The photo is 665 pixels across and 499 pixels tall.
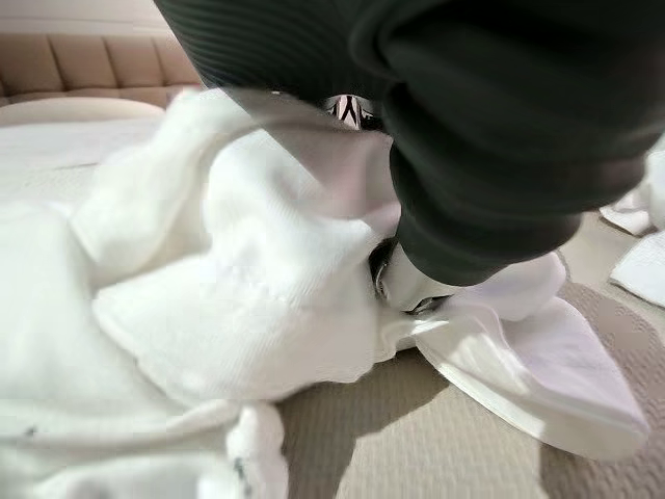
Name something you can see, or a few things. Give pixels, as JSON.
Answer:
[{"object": "separate white garment", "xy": [239, 300]}]

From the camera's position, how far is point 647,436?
81 millimetres

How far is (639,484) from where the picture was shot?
7.8 cm

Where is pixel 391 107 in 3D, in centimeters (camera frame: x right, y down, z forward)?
(0.8, -2.8, 5.7)

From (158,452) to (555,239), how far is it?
98 millimetres

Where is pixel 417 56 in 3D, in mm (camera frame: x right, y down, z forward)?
(10, -29, 45)

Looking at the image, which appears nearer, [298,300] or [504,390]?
[298,300]

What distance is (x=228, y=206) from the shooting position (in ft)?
0.241

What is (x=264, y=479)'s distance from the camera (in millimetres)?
74

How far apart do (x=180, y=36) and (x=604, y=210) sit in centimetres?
24.9

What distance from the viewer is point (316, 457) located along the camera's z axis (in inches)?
3.12

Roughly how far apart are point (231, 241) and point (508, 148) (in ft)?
0.186

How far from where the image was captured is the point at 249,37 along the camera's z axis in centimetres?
6.7

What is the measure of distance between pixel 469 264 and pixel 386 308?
3.7 cm

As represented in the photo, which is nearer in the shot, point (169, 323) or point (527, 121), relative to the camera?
point (527, 121)

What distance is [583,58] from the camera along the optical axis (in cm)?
3.9

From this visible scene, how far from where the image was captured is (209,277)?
0.073 m

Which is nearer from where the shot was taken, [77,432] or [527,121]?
[527,121]
